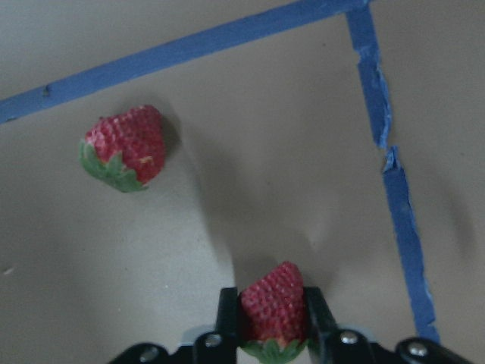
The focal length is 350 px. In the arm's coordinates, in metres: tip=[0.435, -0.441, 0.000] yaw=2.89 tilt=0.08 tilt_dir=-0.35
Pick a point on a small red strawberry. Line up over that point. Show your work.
Small red strawberry: pixel (122, 151)
Spot straight below the gripper: (270, 309)
Gap right in the image ~ -0.053 m
Gap up in the image ~ 0.073 m
Image right, in the arm's axes = (cos(yaw), sin(yaw)) = (cos(2.89), sin(2.89)) = (-0.969, 0.249)
Image up, in the arm's axes = (-sin(yaw), cos(yaw)) = (-0.249, -0.969)
Move = gap right * image right + gap up * image up = -0.053 * (-0.969, 0.249) + 0.073 * (-0.249, -0.969) = (0.033, -0.084) m
New position = tip + move = (0.435, -0.441) + (0.033, -0.084) = (0.468, -0.525) m
Length of the move = sqrt(0.033**2 + (-0.084)**2) = 0.090 m
Already lined up (within 0.02 m)? 0.090 >= 0.02, so no
